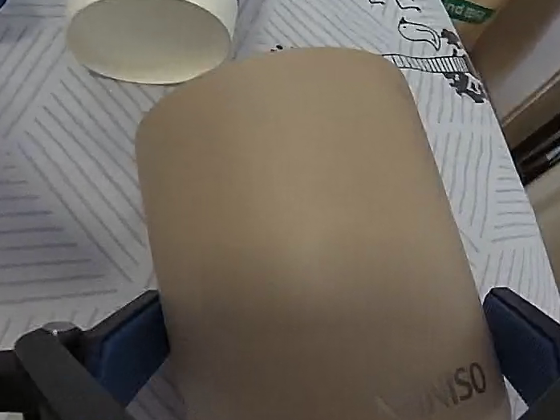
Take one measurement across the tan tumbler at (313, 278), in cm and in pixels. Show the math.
True size ~ 6.3 cm
Opposite edges: (166, 322), (459, 235)
Size in pixels = sqrt((459 - 166)**2 + (322 - 235)**2) = 306 px
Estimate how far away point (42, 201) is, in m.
0.163
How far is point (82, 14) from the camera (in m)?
0.156
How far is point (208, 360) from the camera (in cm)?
10.8
